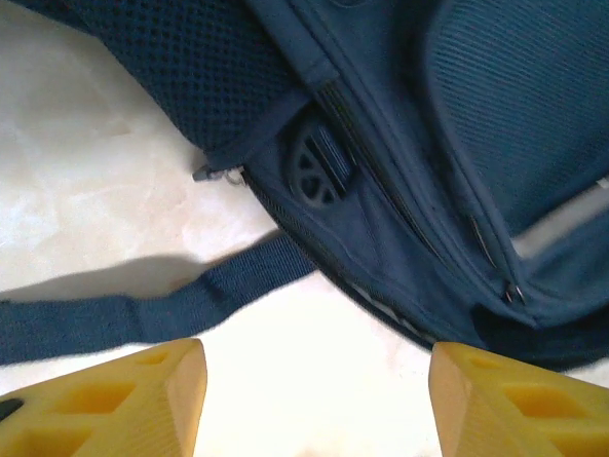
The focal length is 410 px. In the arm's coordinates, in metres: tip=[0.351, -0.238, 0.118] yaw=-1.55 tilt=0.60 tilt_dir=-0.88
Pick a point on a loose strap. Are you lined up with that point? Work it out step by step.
Loose strap: pixel (147, 308)
Spot straight below the gripper: (213, 272)
Offset right in the picture ≈ -0.028 m
Offset up in the picture ≈ -0.011 m
Picture right, in the arm's axes = (cos(yaw), sin(yaw)) = (cos(-1.55), sin(-1.55)) = (0.021, -1.000)
Picture up, in the arm's axes = (-sin(yaw), cos(yaw)) = (1.000, 0.021)
Move = offset right × picture right + offset up × picture up = -0.028 × (0.021, -1.000) + (-0.011) × (1.000, 0.021) = (-0.012, 0.028) m
New position = tip + move = (0.351, -0.238) + (-0.012, 0.028) = (0.339, -0.210) m
Distance to move = √((-0.012)² + 0.028²) = 0.030 m
Lined up (within 0.02 m)? 0.030 ≥ 0.02, so no
